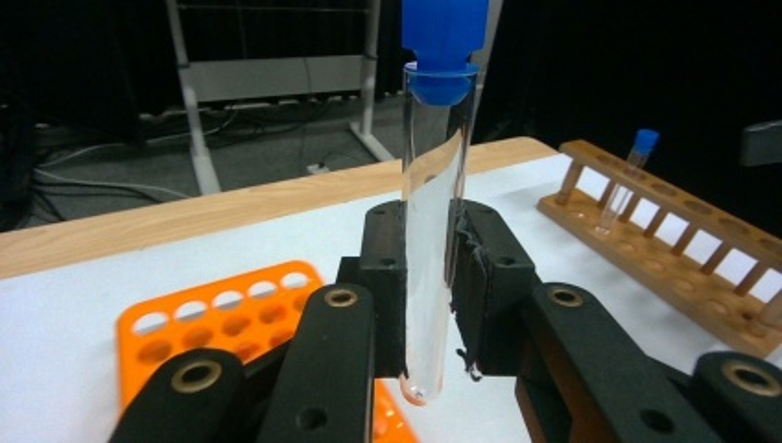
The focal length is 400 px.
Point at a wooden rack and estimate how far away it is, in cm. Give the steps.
Position in the image: (718, 301)
Endpoints: (649, 286), (695, 197)
Size in the image = sqrt((695 - 649)^2 + (286 - 197)^2) = 100 px
Real size: about 9.0 cm
Depth = focal length * real size / size in the image = 400 * 9.0 / 100 = 36.0 cm
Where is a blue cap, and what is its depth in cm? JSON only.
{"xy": [648, 135], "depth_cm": 36.0}
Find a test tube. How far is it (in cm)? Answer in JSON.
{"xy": [438, 91], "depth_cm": 6.4}
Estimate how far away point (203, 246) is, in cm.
36.4
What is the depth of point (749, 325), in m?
0.33
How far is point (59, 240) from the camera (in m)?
0.38
